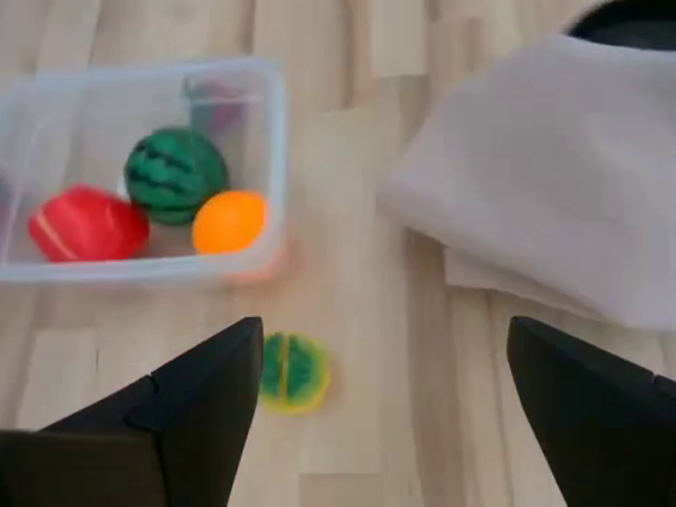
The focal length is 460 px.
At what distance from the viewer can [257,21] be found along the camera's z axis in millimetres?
378

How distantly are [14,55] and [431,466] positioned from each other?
46.1 centimetres

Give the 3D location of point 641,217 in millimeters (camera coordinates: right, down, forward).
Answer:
(120, -14, 177)

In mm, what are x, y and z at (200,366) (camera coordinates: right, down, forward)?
(-23, 19, 77)

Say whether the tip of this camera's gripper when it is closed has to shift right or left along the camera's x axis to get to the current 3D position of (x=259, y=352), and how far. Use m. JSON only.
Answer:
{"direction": "left", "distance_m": 0.031}

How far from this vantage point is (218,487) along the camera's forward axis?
0.080 metres

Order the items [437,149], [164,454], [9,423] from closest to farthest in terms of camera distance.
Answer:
[164,454]
[437,149]
[9,423]

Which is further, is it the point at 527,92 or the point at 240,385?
the point at 527,92

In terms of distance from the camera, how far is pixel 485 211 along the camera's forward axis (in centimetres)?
21.0

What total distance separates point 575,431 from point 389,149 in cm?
26.4

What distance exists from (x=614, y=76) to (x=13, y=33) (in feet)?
1.547

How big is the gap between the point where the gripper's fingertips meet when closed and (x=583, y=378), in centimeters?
4.3

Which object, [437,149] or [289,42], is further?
[289,42]

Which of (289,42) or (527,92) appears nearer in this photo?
(527,92)

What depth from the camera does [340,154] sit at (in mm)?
326

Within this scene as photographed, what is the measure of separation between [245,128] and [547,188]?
8.93 inches

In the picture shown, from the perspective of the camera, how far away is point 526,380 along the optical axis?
0.097m

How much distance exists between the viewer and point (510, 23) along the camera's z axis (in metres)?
0.348

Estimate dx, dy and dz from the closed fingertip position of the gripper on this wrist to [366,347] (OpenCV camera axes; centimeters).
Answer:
(0.4, 3.7, 16.8)

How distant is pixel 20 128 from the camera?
0.892 ft

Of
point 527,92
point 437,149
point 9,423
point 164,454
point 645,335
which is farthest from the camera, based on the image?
point 9,423

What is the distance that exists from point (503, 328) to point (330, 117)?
19.1 cm

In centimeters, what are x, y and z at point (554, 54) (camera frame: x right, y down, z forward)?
(10.0, -9.2, 20.7)

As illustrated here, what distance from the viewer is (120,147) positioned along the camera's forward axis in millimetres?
350

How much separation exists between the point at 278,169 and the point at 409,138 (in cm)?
12.8

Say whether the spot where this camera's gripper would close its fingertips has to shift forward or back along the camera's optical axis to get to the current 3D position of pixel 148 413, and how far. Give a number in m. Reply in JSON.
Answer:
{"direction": "back", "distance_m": 0.047}

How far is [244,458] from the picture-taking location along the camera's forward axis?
0.263 meters
